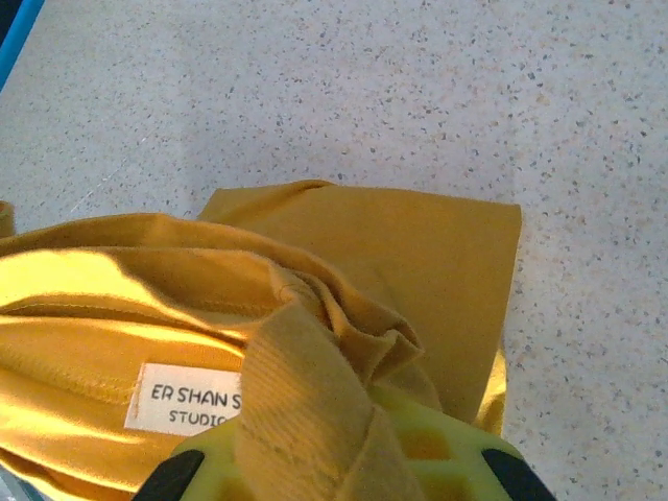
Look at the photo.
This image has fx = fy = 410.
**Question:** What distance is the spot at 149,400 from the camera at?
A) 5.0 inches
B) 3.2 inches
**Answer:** A

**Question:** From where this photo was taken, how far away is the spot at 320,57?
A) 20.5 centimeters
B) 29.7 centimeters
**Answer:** B

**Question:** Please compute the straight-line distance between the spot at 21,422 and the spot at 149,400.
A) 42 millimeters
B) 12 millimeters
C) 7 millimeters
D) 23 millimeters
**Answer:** A

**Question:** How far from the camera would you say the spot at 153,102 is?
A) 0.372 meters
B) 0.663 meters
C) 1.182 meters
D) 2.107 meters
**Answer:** A

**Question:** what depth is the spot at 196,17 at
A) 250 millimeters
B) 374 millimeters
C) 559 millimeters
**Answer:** B

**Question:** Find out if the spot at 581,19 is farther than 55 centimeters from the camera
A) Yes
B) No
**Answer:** B

